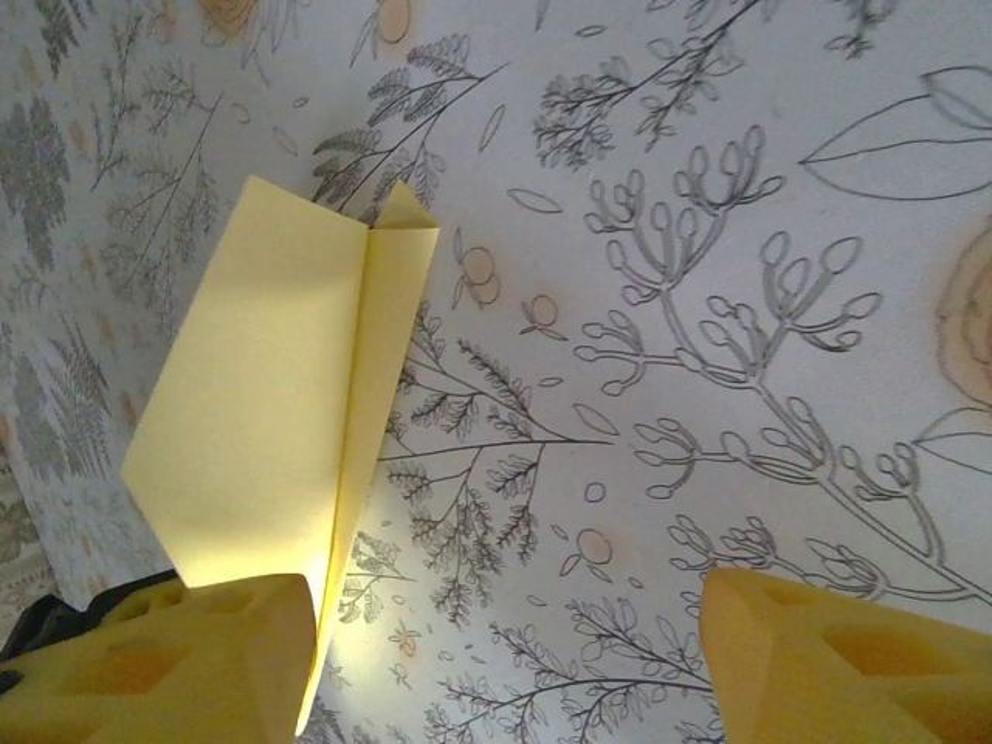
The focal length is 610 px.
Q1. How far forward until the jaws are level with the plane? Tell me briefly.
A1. The along-axis distance from the fingertips to the plane works out to 0.072 metres.

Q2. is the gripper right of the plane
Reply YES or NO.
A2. YES

